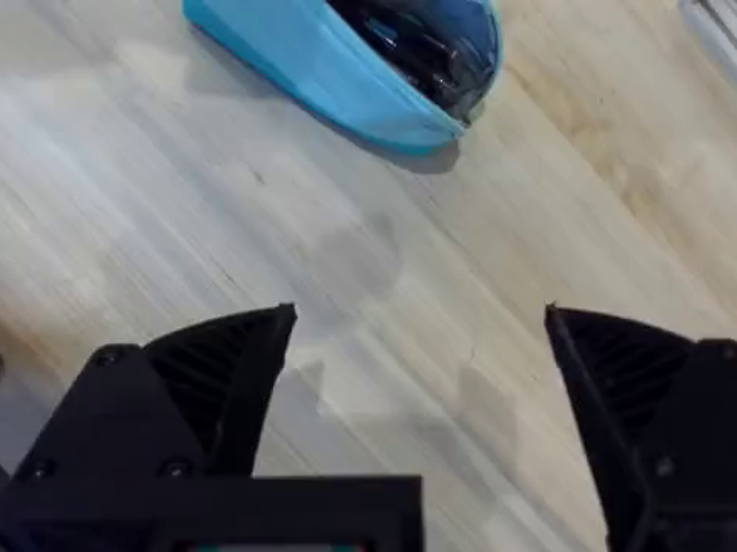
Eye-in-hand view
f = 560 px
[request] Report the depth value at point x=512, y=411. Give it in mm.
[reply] 411 mm
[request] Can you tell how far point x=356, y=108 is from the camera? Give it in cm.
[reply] 37.5 cm
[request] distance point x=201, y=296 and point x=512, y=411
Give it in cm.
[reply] 23.7 cm
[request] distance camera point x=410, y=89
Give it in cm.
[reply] 33.2 cm
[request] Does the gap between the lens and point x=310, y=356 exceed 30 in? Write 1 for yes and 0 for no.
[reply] 0
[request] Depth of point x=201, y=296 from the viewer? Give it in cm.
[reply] 39.6 cm
